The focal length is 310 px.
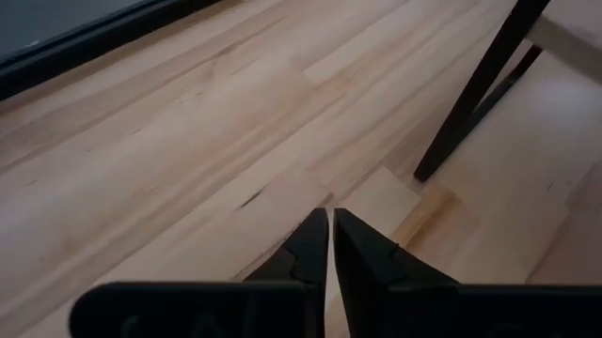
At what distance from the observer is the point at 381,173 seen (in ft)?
0.799

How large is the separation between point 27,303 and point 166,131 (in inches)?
5.53

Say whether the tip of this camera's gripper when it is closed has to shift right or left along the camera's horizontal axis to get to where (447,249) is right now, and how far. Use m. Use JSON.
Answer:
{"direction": "right", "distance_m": 0.095}

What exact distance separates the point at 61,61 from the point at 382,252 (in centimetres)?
31.3

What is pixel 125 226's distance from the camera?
0.684ft

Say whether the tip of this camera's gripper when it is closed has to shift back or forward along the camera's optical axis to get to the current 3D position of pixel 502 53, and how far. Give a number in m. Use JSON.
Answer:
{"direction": "forward", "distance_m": 0.037}

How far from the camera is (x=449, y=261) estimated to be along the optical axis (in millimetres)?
217

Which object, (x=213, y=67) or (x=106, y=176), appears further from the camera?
(x=213, y=67)

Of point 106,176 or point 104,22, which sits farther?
point 104,22

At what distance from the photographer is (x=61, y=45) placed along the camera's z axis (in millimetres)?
254

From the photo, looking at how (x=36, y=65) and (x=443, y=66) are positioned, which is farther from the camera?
(x=443, y=66)

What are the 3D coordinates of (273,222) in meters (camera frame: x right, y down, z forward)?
(-0.021, 0.037, 0.219)

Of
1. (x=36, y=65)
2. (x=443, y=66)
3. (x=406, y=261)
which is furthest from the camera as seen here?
(x=443, y=66)

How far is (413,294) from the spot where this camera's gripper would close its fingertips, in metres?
0.062

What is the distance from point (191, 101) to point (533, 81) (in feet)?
1.108

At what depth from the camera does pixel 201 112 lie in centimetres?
25.6

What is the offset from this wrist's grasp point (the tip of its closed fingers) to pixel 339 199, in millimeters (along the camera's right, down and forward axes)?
(17, 2, 122)

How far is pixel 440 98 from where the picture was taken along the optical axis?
0.284 metres

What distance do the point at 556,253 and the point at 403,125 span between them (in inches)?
5.95

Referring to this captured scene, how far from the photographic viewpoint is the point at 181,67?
27.6cm

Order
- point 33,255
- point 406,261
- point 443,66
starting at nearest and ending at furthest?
point 406,261, point 33,255, point 443,66

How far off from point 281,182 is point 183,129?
3.64 inches

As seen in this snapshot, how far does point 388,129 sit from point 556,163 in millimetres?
154

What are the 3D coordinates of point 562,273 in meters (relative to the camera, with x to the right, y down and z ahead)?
(0.191, 0.075, 0.222)

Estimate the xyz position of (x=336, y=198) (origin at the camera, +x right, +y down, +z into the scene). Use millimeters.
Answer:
(25, 20, 231)

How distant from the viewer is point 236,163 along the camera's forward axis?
0.237 metres

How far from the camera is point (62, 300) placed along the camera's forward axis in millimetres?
185
